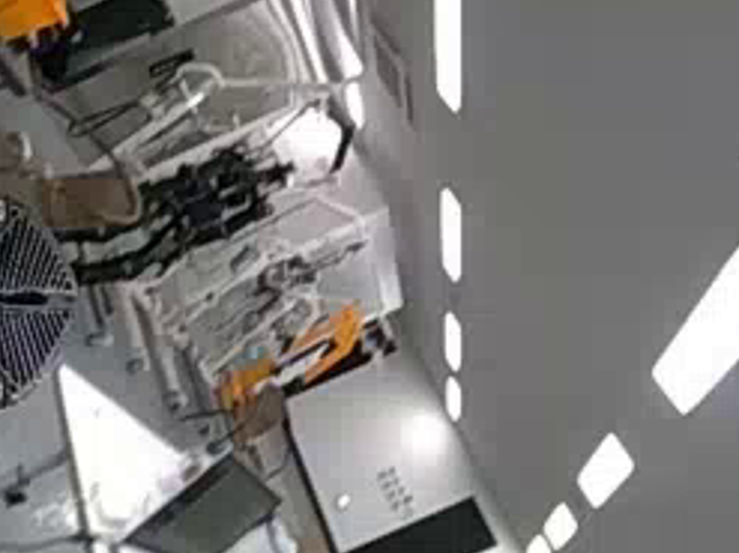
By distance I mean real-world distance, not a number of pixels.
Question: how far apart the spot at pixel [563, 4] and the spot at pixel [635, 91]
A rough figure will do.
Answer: 0.5 metres

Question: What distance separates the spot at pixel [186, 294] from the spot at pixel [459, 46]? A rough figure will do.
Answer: 2.8 metres

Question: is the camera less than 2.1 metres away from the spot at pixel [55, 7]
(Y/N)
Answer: Y

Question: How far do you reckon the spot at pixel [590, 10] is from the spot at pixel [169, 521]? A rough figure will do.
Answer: 2.7 metres

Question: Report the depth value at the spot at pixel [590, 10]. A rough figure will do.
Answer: 2.9 metres

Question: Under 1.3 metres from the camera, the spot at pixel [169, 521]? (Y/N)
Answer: Y

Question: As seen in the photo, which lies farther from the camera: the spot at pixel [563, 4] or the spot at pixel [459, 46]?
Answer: the spot at pixel [459, 46]

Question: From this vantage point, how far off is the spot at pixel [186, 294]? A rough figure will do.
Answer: 5.3 metres

